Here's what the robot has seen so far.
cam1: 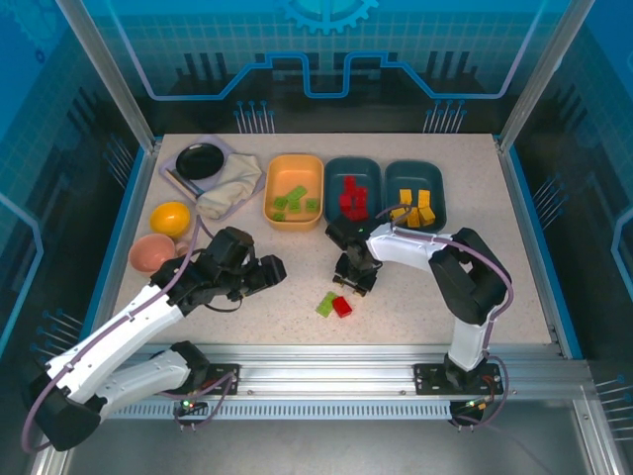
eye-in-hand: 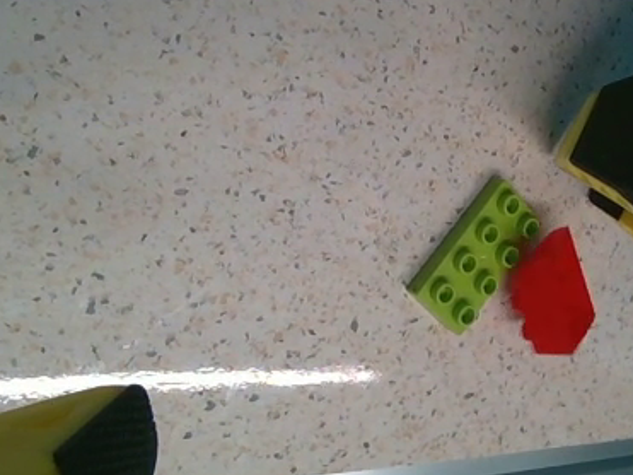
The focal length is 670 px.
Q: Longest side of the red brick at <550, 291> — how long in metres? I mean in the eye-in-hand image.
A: Roughly 0.053 m at its longest.
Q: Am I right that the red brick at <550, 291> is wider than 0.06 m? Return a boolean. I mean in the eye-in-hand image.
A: false
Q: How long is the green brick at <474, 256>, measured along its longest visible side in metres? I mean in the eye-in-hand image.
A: Looks like 0.063 m.
